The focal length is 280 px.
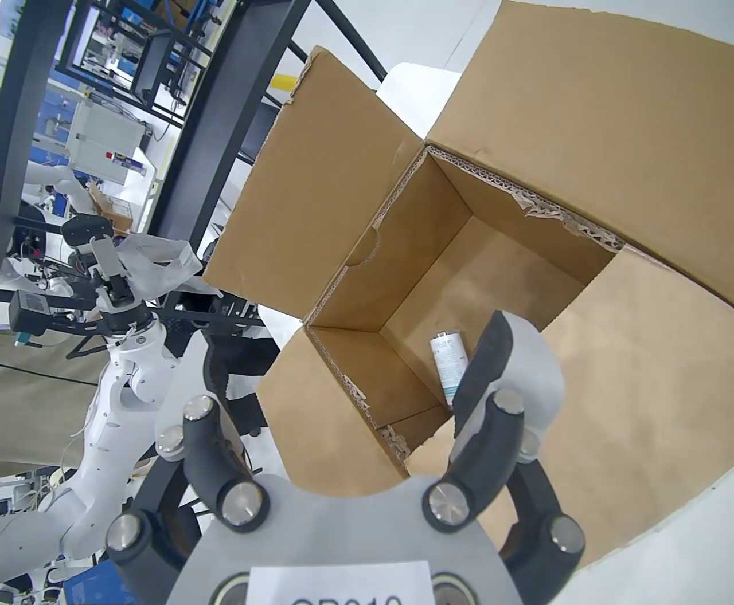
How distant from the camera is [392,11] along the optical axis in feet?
4.219

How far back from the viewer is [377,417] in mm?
280

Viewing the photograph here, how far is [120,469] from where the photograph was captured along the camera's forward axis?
456 mm

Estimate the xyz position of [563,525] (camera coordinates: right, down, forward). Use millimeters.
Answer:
(52, 54, 68)

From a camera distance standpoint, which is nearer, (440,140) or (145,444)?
(440,140)

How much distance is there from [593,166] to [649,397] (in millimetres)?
149

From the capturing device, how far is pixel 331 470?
0.283 m

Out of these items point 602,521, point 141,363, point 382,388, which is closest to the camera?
point 602,521

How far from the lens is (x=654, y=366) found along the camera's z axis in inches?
5.81

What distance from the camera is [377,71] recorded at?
0.646 metres

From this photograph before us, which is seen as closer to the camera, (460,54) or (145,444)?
(145,444)

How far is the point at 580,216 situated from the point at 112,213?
2.107 meters

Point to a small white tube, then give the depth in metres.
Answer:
(447, 361), 0.342 metres

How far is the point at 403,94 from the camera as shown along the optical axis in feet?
1.647

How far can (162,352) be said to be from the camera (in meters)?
0.449

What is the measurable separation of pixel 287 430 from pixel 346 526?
0.961 ft

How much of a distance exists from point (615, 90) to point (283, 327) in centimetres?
57.9

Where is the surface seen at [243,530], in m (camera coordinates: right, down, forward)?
(-0.025, 0.049, 0.062)
